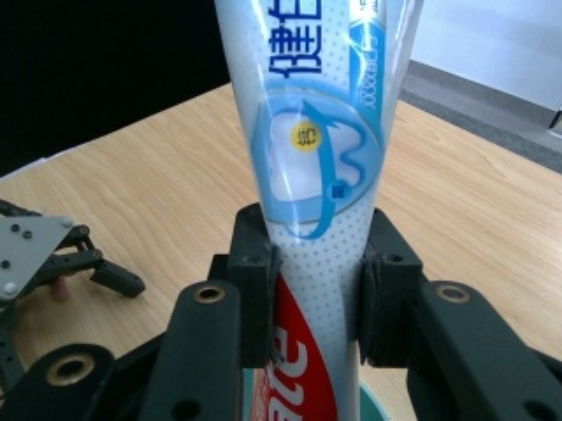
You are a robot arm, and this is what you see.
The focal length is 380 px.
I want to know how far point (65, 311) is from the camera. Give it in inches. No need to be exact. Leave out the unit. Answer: 12
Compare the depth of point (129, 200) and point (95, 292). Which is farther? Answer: point (129, 200)
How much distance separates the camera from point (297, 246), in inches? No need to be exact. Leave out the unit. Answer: 3
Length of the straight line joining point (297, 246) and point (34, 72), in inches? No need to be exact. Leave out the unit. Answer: 50
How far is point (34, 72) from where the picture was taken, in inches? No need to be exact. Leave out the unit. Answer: 41
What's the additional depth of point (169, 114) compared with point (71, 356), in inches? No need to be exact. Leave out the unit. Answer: 18
